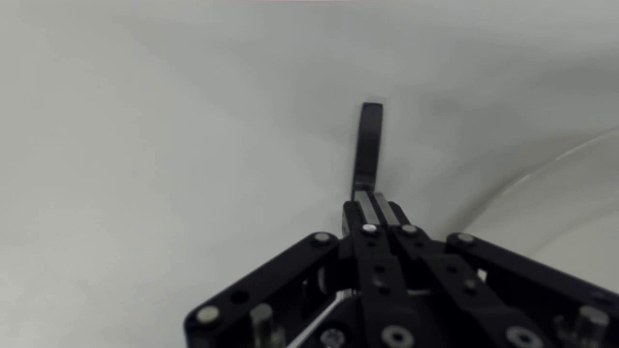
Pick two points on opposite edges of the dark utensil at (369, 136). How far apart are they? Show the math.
True size ≈ 4.4 cm
Opposite edges: (363, 189), (373, 102)
Size in the image = sqrt((373 - 363)^2 + (189 - 102)^2) = 88 px
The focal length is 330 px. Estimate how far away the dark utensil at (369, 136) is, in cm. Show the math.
Distance = focal length * true size / size in the image = 330 * 4.4 / 88 = 16.5 cm
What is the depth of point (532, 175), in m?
0.164
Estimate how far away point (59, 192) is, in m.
0.187
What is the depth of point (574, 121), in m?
0.159
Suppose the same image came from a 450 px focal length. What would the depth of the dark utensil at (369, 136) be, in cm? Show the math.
Distance = focal length * true size / size in the image = 450 * 4.4 / 88 = 22.5 cm
